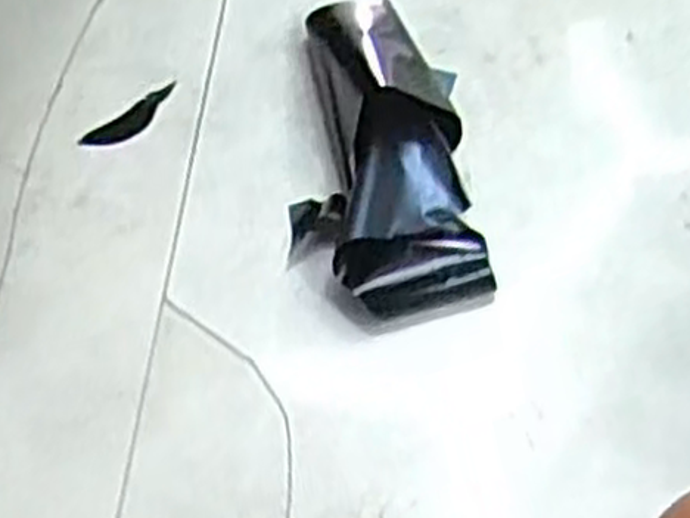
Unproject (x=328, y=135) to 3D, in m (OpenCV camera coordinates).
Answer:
(-0.012, -0.088, 0.809)

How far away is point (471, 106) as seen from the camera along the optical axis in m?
0.843

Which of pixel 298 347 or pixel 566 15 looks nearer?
pixel 298 347

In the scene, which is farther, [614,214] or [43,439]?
[614,214]

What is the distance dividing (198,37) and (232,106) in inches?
2.81

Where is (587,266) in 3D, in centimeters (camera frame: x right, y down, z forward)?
(16.9, 0.5, 79.1)

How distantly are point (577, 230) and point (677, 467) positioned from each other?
0.578 feet

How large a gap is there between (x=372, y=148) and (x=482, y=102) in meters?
0.109

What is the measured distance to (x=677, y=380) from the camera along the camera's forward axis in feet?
2.440

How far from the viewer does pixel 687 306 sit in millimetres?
771

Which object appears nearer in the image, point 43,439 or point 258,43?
point 43,439

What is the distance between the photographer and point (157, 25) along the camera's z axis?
2.862 feet

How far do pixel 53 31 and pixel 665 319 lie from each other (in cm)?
50.3

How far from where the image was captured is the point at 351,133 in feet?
2.602

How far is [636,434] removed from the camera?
29.41 inches

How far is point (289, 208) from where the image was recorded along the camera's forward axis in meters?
0.794

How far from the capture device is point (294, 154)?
811 mm

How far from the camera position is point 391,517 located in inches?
27.74

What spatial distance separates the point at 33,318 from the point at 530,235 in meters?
0.352

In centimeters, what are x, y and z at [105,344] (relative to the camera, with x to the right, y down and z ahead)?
(-16.2, 5.8, 75.7)

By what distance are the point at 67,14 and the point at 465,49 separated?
0.310 meters
